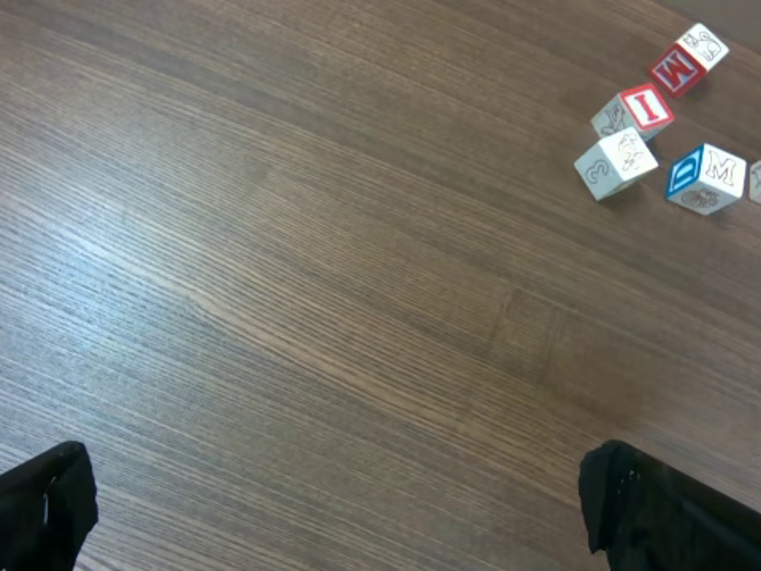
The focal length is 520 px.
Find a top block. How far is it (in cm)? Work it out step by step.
Pixel: (699, 49)
Edge pixels: (674, 46), (703, 75)
Apparent size = √((703 - 674)² + (75 - 46)²) = 41 px
True size ≈ 2.9 cm
Depth = focal length × true size / apparent size = 520 × 2.9 / 41 = 36.8 cm
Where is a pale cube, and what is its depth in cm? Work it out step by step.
Pixel: (619, 159)
Edge pixels: (600, 139), (628, 184)
Apparent size = √((628 - 600)² + (184 - 139)²) = 53 px
True size ≈ 3.2 cm
Depth = focal length × true size / apparent size = 520 × 3.2 / 53 = 31.4 cm
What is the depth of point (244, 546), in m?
0.248
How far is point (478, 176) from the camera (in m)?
0.331
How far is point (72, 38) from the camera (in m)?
0.317
